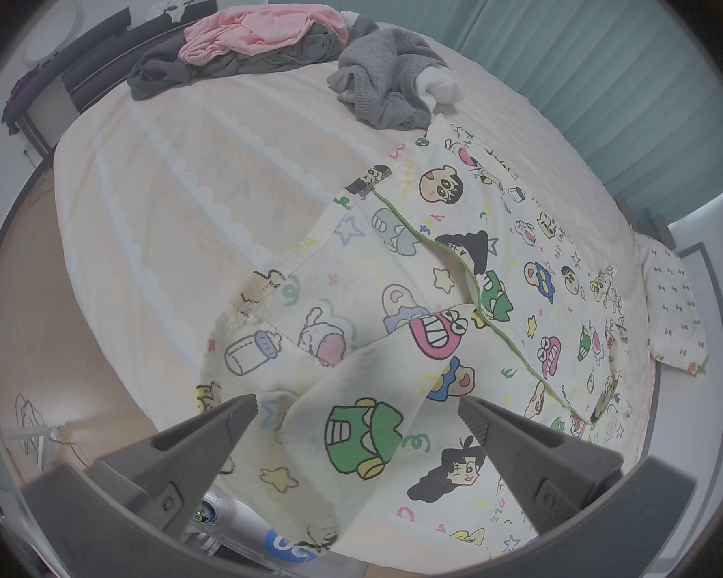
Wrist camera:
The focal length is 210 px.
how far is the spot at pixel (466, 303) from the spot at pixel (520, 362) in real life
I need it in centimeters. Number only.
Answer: 8
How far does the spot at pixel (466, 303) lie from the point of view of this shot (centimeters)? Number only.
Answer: 16
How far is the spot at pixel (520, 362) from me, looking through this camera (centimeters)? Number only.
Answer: 16
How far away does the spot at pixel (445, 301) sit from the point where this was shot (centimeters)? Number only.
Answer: 17
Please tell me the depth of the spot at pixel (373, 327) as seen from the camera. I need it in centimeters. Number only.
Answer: 14
